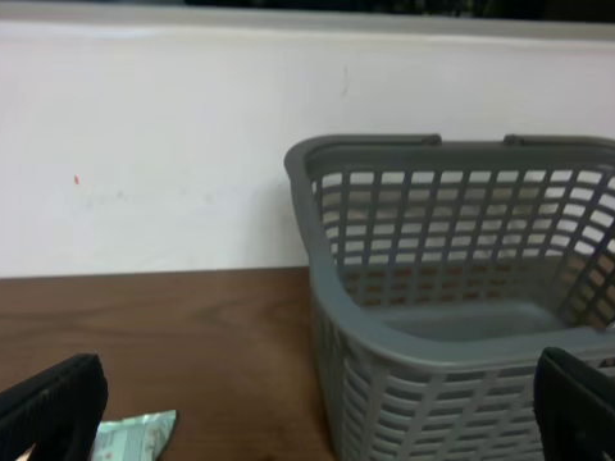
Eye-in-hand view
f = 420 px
Question: Could you work out how far sideways the hand has to go to line up with the light blue packet at (135, 434)? Round it.
Answer: Maybe 17 cm left.

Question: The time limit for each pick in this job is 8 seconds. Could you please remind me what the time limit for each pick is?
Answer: The time limit for each pick is 8 seconds.

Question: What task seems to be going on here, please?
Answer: Possibly putting items into a basket

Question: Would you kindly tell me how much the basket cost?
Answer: I'm sorry, but I can't tell the basket's price from the photo.

Question: How far must the jaws travel forward to reach the level of the light blue packet at (135, 434)? Round it.
Answer: 22 cm or so.

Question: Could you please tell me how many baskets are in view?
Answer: There is one basket in view.

